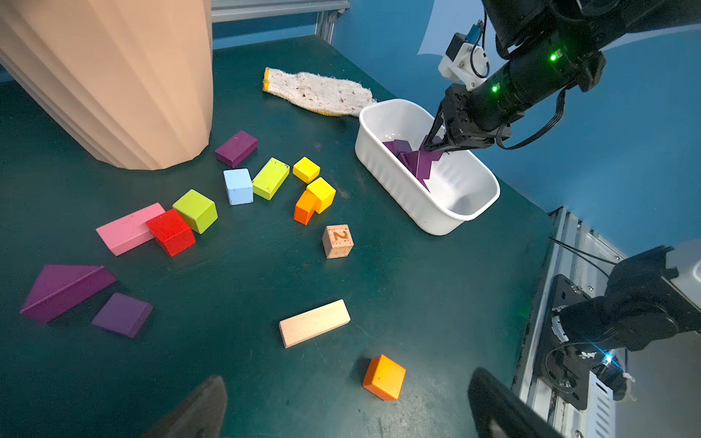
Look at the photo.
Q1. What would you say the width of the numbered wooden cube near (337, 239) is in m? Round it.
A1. 0.04

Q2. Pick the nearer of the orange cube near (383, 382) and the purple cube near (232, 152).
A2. orange cube

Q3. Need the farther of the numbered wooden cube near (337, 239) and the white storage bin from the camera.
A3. white storage bin

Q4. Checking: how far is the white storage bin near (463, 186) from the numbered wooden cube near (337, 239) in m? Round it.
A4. 0.29

